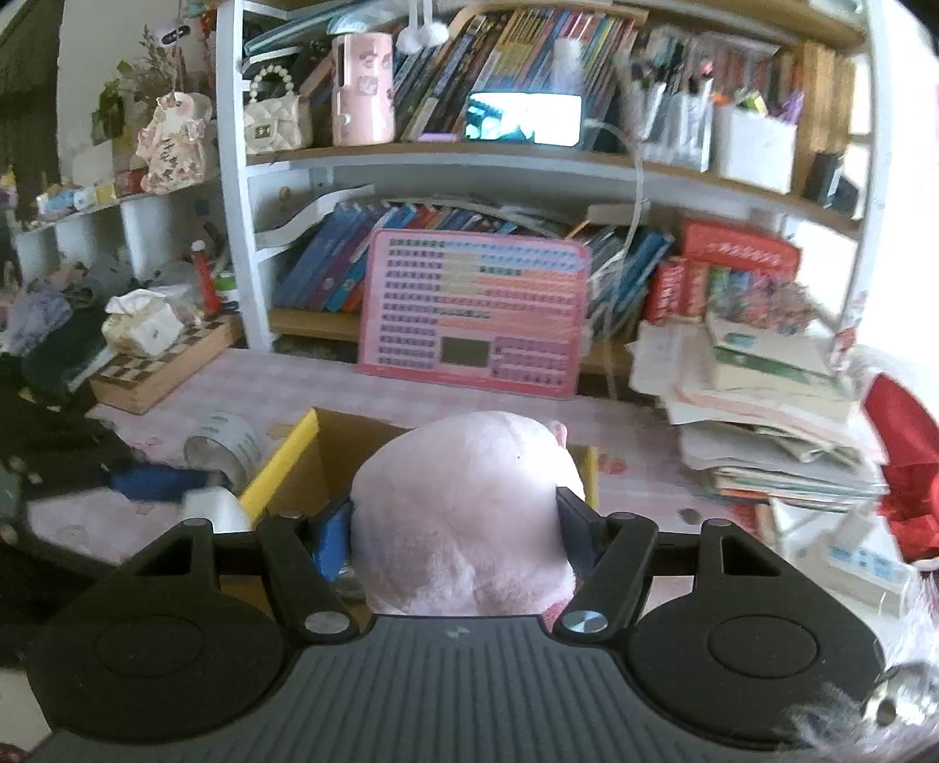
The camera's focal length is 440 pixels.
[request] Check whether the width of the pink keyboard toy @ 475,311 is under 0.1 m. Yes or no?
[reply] No
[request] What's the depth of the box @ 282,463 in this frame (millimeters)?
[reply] 320
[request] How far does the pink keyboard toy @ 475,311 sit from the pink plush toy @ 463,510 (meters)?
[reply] 0.513
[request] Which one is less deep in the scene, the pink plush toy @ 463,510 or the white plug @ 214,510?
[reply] pink plush toy
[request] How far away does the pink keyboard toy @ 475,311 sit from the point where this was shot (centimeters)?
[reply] 60.1
